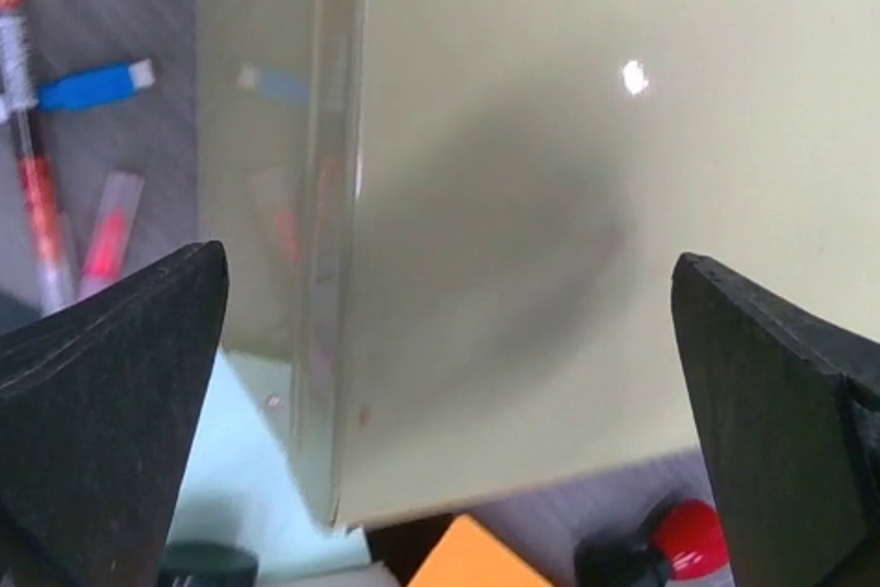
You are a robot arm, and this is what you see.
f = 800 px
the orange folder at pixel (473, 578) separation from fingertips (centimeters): 24.9
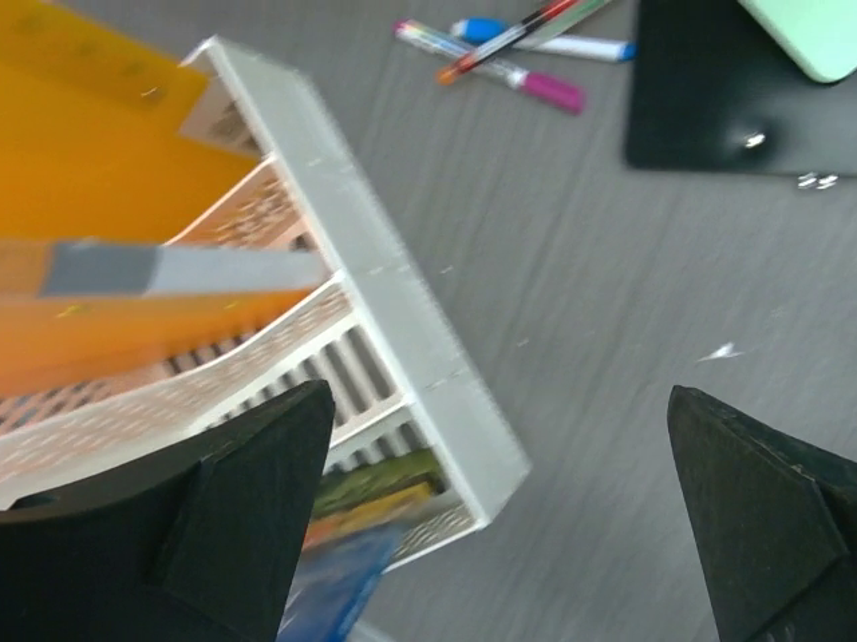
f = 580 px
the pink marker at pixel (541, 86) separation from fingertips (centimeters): 27.0
